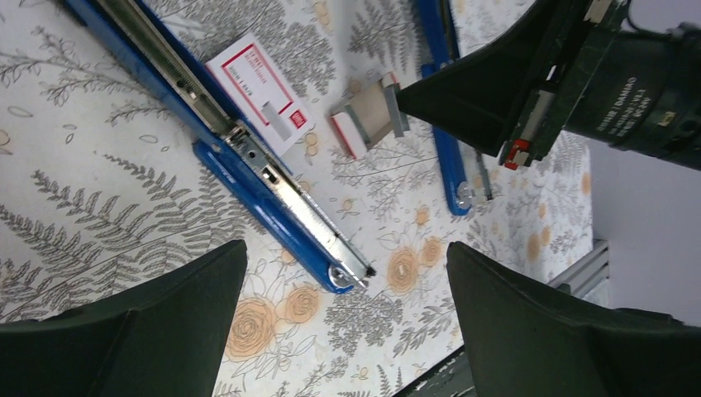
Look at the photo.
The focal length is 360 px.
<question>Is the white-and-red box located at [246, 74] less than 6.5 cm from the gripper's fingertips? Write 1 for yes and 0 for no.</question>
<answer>0</answer>
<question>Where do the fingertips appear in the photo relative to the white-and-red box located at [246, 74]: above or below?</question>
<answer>below</answer>
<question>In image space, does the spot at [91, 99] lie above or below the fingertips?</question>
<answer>above</answer>
